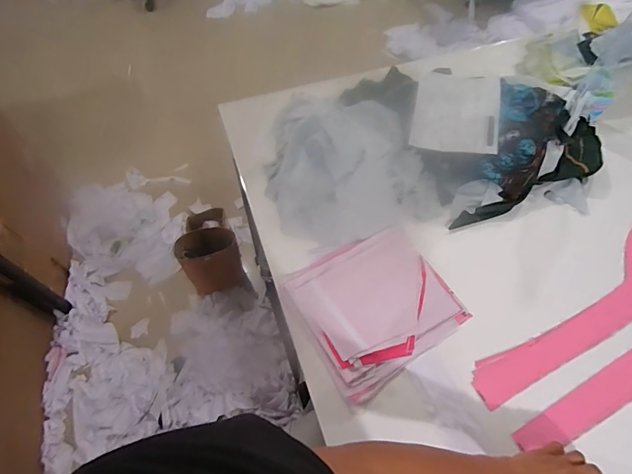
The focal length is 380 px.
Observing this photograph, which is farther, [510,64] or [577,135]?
[510,64]

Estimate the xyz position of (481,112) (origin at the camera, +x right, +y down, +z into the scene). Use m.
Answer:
(0.377, -0.284, 0.862)

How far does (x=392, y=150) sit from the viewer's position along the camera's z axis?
32.85 inches

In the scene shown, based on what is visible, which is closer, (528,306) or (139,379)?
(528,306)

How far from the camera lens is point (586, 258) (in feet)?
2.437

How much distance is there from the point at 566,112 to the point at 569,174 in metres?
0.138

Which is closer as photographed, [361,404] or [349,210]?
[361,404]

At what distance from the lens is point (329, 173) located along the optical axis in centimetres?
77.9

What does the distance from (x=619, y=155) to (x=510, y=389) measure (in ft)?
2.174

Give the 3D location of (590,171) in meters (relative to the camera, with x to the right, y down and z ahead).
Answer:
(0.618, -0.147, 0.852)

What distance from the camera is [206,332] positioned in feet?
5.130

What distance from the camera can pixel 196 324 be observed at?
5.195 feet

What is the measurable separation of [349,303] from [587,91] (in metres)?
0.764

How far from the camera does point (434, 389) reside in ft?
2.107

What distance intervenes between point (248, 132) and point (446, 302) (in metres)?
0.683

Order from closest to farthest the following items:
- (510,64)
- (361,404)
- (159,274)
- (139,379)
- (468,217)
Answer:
(361,404) → (468,217) → (510,64) → (139,379) → (159,274)

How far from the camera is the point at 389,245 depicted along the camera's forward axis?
0.764 metres

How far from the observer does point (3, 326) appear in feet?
4.177

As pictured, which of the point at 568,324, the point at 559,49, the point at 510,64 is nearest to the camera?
the point at 568,324

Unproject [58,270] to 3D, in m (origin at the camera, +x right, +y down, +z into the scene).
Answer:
(-1.089, 0.141, 1.624)

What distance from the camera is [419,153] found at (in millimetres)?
854

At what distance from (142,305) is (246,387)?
58.8 centimetres

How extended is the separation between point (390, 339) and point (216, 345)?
1.035 m
